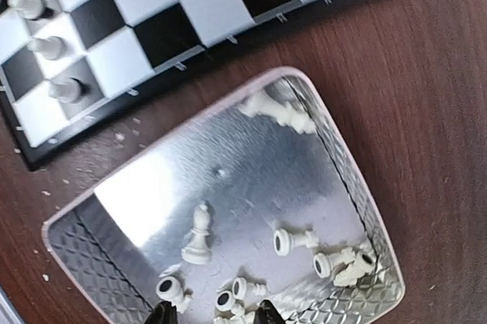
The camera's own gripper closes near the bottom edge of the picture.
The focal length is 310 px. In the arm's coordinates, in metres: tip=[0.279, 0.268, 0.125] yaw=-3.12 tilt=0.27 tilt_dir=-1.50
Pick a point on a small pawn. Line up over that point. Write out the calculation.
Small pawn: at (242, 287)
Where the gripper would land: (215, 212)
Gap right in the image: about 0.018 m
Gap up in the image: about -0.052 m
Image right, in the arm's axes = (cos(yaw), sin(yaw)) = (cos(-3.12), sin(-3.12)) = (-1.000, -0.022)
Image up, in the arm's axes = (-sin(yaw), cos(yaw)) = (0.022, -1.000)
Move = gap right * image right + gap up * image up = 0.018 * (-1.000, -0.022) + (-0.052) * (0.022, -1.000) = (-0.019, 0.052) m
Target = tip + move = (0.279, 0.268) + (-0.019, 0.052) = (0.260, 0.320) m
Length of the move = sqrt((-0.019)^2 + 0.052^2) = 0.055 m
Lined up already (within 0.02 m)? 0.055 >= 0.02, so no
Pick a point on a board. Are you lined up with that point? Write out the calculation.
Board: at (148, 12)
Where the gripper would land: (215, 212)
Gap right in the image: about -0.036 m
Gap up in the image: about 0.125 m
Image right, in the arm's axes = (cos(yaw), sin(yaw)) = (cos(-3.12), sin(-3.12)) = (-1.000, -0.022)
Image up, in the arm's axes = (-sin(yaw), cos(yaw)) = (0.022, -1.000)
Move = gap right * image right + gap up * image up = -0.036 * (-1.000, -0.022) + 0.125 * (0.022, -1.000) = (0.039, -0.124) m
Target = tip + move = (0.279, 0.268) + (0.039, -0.124) = (0.318, 0.144) m
Length of the move = sqrt(0.039^2 + (-0.124)^2) = 0.130 m
Lined up (within 0.02 m)? 0.130 >= 0.02, so no
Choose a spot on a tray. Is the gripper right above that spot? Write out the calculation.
Tray: at (260, 174)
Where the gripper would land: (215, 212)
Gap right in the image: about 0.029 m
Gap up in the image: about 0.026 m
Image right, in the arm's axes = (cos(yaw), sin(yaw)) = (cos(-3.12), sin(-3.12)) = (-1.000, -0.022)
Image up, in the arm's axes = (-sin(yaw), cos(yaw)) = (0.022, -1.000)
Move = gap right * image right + gap up * image up = 0.029 * (-1.000, -0.022) + 0.026 * (0.022, -1.000) = (-0.028, -0.027) m
Target = tip + move = (0.279, 0.268) + (-0.028, -0.027) = (0.251, 0.241) m
Length of the move = sqrt((-0.028)^2 + (-0.027)^2) = 0.039 m
Lined up (within 0.02 m)? 0.039 >= 0.02, so no
